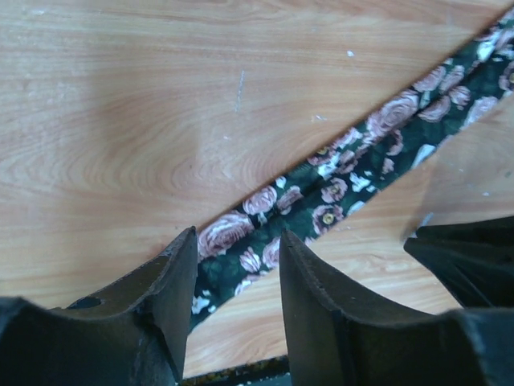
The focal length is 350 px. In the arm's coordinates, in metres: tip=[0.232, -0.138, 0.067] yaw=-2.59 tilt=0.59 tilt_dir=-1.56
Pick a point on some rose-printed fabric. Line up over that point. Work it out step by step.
Rose-printed fabric: at (344, 161)
Going straight down, the gripper lands at: (203, 187)
Offset right in the picture ≈ 0.093 m
Offset up in the picture ≈ 0.010 m
Picture right, in the arm's axes = (cos(yaw), sin(yaw)) = (cos(-2.59), sin(-2.59)) = (-0.852, -0.524)
Picture up, in the arm's axes = (-sin(yaw), cos(yaw)) = (0.524, -0.852)
Move = offset right × picture right + offset up × picture up = 0.093 × (-0.852, -0.524) + 0.010 × (0.524, -0.852) = (-0.074, -0.057) m
New position = tip + move = (0.232, -0.138) + (-0.074, -0.057) = (0.158, -0.195) m
Length of the move = √((-0.074)² + (-0.057)²) = 0.093 m
Lined up before moving (within 0.02 m)? 0.093 ≥ 0.02, so no
